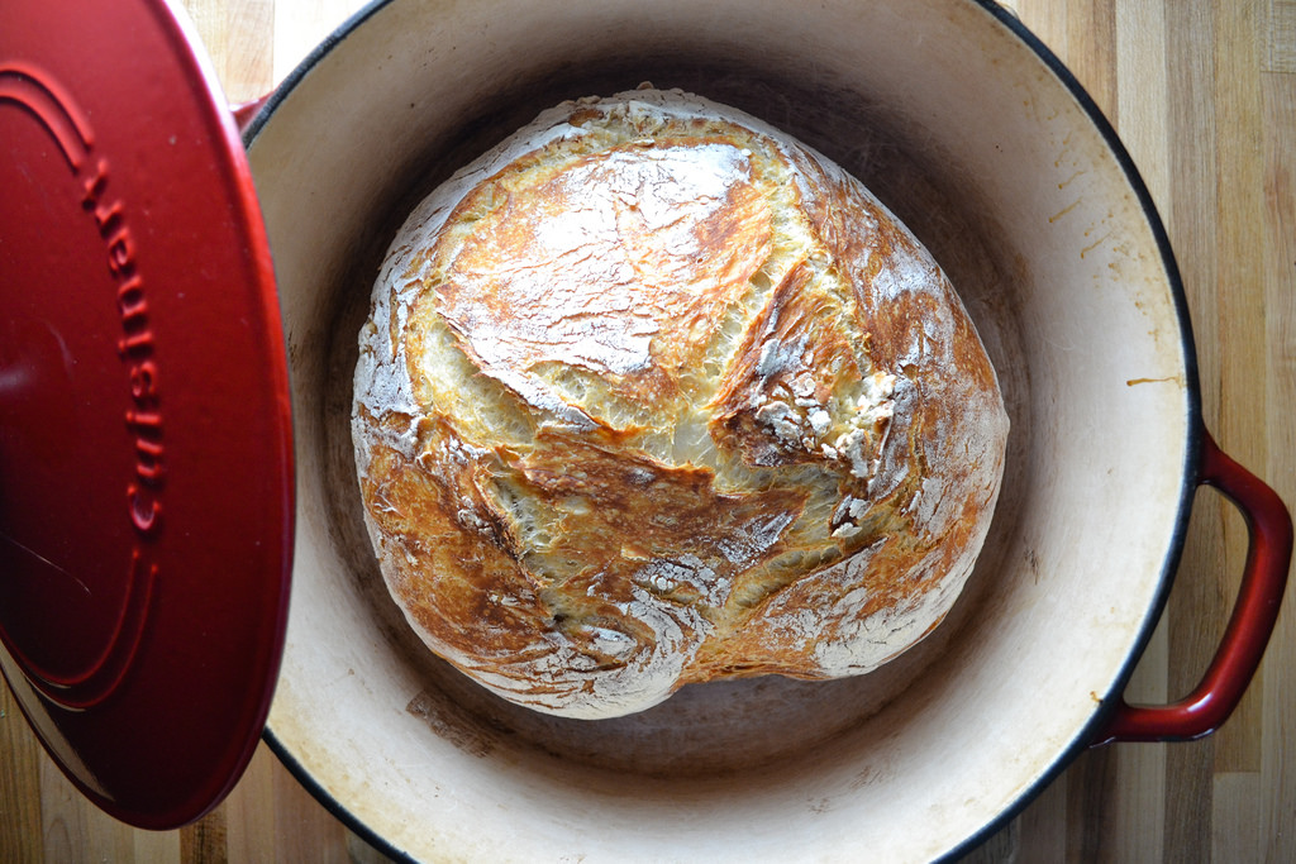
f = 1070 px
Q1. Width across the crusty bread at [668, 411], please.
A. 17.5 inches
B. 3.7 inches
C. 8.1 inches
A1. C

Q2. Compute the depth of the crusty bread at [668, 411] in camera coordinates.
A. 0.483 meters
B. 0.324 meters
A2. B

